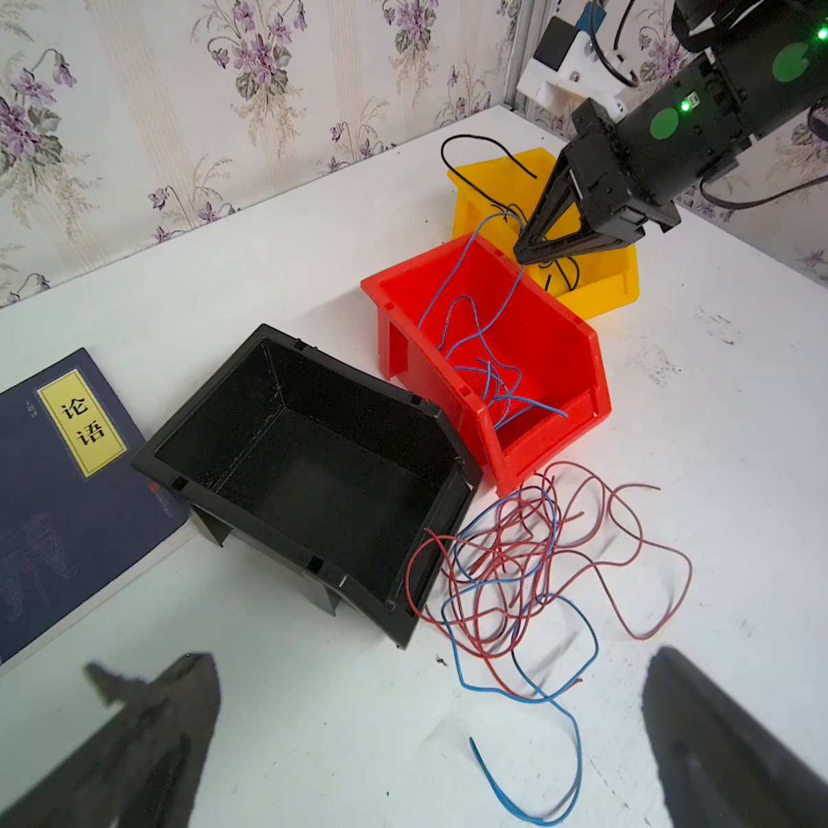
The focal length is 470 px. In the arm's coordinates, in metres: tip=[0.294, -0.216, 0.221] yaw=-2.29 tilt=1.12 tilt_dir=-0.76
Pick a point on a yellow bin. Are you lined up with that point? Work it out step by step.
Yellow bin: at (603, 274)
Spot straight below the gripper: (402, 742)
Offset right in the image ~ 0.189 m
Offset up in the image ~ 0.364 m
Image right, in the arm's axes = (cos(yaw), sin(yaw)) = (cos(-2.29), sin(-2.29)) = (-0.659, -0.752)
Image up, in the arm's axes = (-sin(yaw), cos(yaw)) = (0.752, -0.659)
Move = offset right * image right + offset up * image up = 0.189 * (-0.659, -0.752) + 0.364 * (0.752, -0.659) = (0.149, -0.382) m
Goal = tip + move = (0.294, -0.216) + (0.149, -0.382) = (0.443, -0.598) m
Length of the move = sqrt(0.149**2 + (-0.382)**2) = 0.410 m
Lined up (within 0.02 m)? 0.410 >= 0.02, so no
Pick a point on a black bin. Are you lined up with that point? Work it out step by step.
Black bin: at (309, 458)
Spot straight below the gripper: (402, 742)
Offset right in the image ~ -0.077 m
Offset up in the image ~ 0.168 m
Image right, in the arm's axes = (cos(yaw), sin(yaw)) = (cos(-2.29), sin(-2.29)) = (-0.659, -0.752)
Image up, in the arm's axes = (-sin(yaw), cos(yaw)) = (0.752, -0.659)
Move = offset right * image right + offset up * image up = -0.077 * (-0.659, -0.752) + 0.168 * (0.752, -0.659) = (0.177, -0.053) m
Goal = tip + move = (0.294, -0.216) + (0.177, -0.053) = (0.471, -0.269) m
Length of the move = sqrt(0.177**2 + (-0.053)**2) = 0.185 m
Lined up (within 0.02 m)? 0.185 >= 0.02, so no
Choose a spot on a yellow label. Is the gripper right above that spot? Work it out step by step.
Yellow label: at (70, 401)
Spot straight below the gripper: (402, 742)
Offset right in the image ~ -0.262 m
Offset up in the image ~ 0.203 m
Image right, in the arm's axes = (cos(yaw), sin(yaw)) = (cos(-2.29), sin(-2.29)) = (-0.659, -0.752)
Image up, in the arm's axes = (-sin(yaw), cos(yaw)) = (0.752, -0.659)
Move = offset right * image right + offset up * image up = -0.262 * (-0.659, -0.752) + 0.203 * (0.752, -0.659) = (0.325, 0.063) m
Goal = tip + move = (0.294, -0.216) + (0.325, 0.063) = (0.619, -0.153) m
Length of the move = sqrt(0.325**2 + 0.063**2) = 0.331 m
Lined up (within 0.02 m)? 0.331 >= 0.02, so no
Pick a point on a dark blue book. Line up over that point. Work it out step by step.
Dark blue book: at (47, 519)
Spot straight below the gripper: (402, 742)
Offset right in the image ~ -0.240 m
Offset up in the image ~ 0.114 m
Image right, in the arm's axes = (cos(yaw), sin(yaw)) = (cos(-2.29), sin(-2.29)) = (-0.659, -0.752)
Image up, in the arm's axes = (-sin(yaw), cos(yaw)) = (0.752, -0.659)
Move = offset right * image right + offset up * image up = -0.240 * (-0.659, -0.752) + 0.114 * (0.752, -0.659) = (0.244, 0.105) m
Goal = tip + move = (0.294, -0.216) + (0.244, 0.105) = (0.538, -0.111) m
Length of the move = sqrt(0.244**2 + 0.105**2) = 0.266 m
Already lined up (within 0.02 m)? 0.266 >= 0.02, so no
